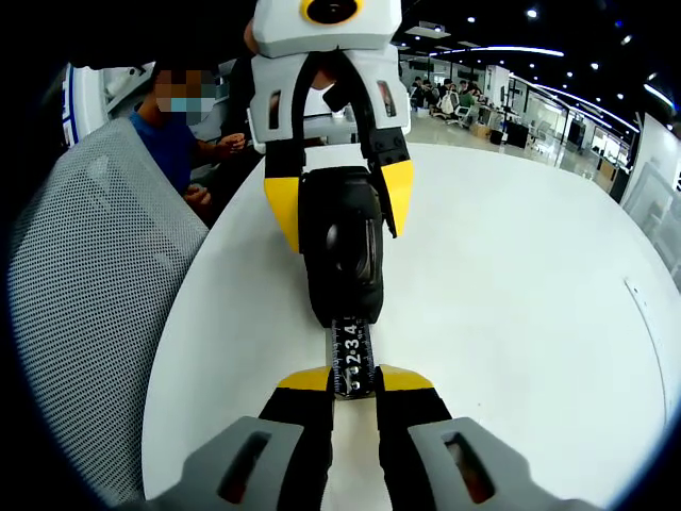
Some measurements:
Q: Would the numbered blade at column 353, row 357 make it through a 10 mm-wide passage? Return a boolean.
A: false
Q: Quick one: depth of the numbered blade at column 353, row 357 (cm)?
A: roughly 11.6 cm
